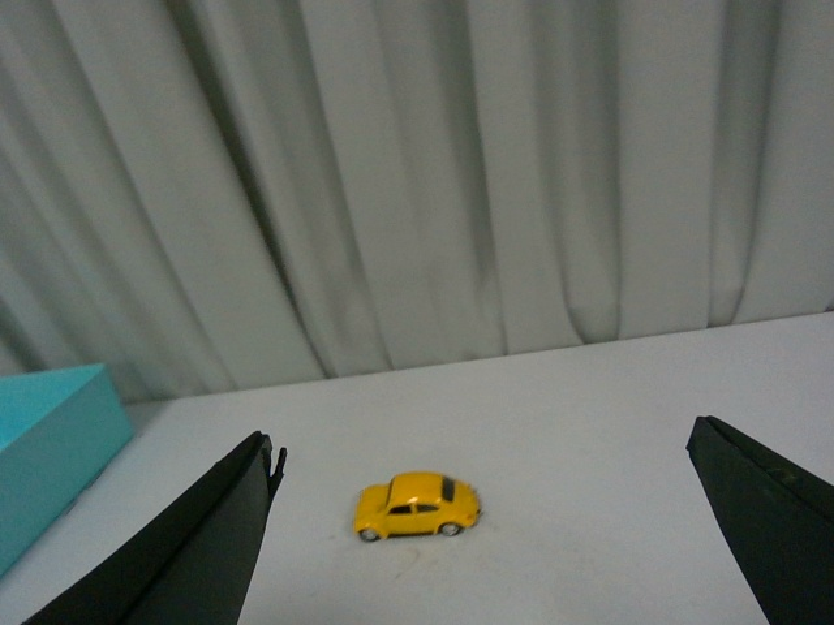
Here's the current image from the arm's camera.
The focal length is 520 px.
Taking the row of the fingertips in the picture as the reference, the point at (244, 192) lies above it.
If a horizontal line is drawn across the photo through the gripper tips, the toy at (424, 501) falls below it.
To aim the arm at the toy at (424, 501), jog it 0.1 in left and 10.4 in down.
